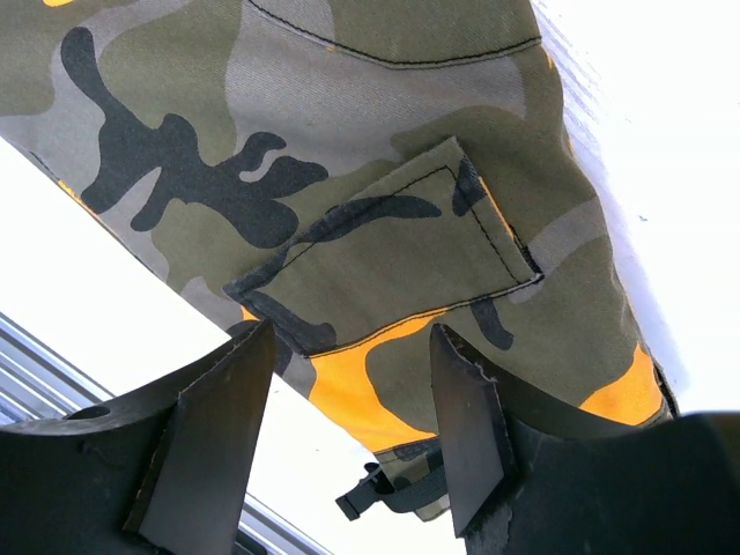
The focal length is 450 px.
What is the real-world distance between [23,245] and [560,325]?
30.0cm

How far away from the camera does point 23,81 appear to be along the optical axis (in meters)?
0.183

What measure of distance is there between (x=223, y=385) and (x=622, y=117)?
0.537 ft

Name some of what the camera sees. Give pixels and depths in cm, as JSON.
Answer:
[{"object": "pocket", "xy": [405, 260], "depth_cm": 17.1}]

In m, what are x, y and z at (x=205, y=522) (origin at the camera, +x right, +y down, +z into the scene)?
(-0.033, 0.047, 0.089)

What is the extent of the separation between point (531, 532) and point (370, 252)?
0.399 ft

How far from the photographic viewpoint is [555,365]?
6.89 inches

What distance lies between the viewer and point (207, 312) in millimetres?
227

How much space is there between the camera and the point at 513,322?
0.171 metres

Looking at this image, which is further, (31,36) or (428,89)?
(31,36)

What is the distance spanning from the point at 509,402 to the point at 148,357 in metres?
0.270

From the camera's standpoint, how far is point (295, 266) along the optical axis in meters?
0.188

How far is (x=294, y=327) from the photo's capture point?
0.205 m

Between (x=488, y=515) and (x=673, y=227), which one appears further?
(x=673, y=227)

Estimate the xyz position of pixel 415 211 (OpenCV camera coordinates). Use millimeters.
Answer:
(16, -26, 160)

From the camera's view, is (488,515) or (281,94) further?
(281,94)

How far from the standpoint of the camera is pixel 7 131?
201 millimetres

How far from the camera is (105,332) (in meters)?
0.290
